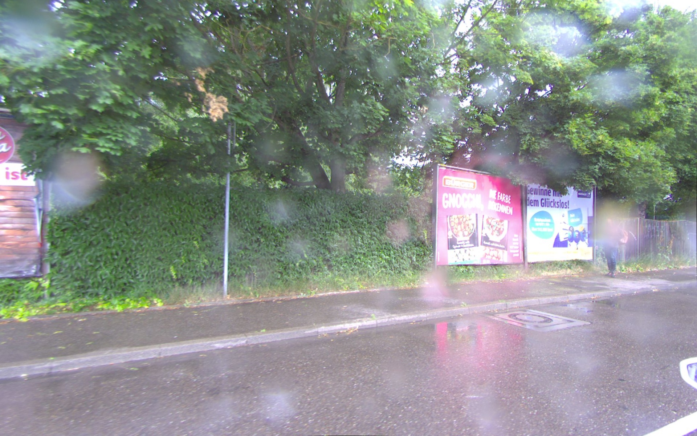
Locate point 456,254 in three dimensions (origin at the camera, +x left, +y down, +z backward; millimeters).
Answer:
(-2991, 919, -10100)

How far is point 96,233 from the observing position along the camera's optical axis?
615 centimetres

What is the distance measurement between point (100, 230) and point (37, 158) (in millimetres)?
1635

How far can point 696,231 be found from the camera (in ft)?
58.5

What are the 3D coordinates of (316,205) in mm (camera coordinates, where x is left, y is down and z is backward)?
(803, -344, -8196)

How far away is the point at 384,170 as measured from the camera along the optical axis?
11.1 metres

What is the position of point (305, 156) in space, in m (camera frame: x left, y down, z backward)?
(0.98, -1.32, -7.63)

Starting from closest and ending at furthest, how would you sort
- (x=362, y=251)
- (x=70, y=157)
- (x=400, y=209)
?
(x=70, y=157) → (x=362, y=251) → (x=400, y=209)

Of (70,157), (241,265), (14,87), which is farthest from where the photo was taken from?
(241,265)

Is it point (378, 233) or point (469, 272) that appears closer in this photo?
point (378, 233)

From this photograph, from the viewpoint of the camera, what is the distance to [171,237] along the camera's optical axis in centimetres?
668

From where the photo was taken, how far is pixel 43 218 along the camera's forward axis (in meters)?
5.92

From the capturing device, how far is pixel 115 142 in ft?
13.9

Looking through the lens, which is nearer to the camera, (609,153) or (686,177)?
(609,153)

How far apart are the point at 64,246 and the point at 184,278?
76.4 inches

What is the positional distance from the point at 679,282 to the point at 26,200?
16.0 metres

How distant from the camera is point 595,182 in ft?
31.4

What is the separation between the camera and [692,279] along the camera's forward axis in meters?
11.1

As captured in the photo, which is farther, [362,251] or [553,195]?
[553,195]

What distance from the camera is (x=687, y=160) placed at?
43.9 ft

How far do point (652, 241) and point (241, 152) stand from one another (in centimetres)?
1641

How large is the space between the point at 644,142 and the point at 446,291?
757 cm

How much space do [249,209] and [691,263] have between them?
18.8 metres
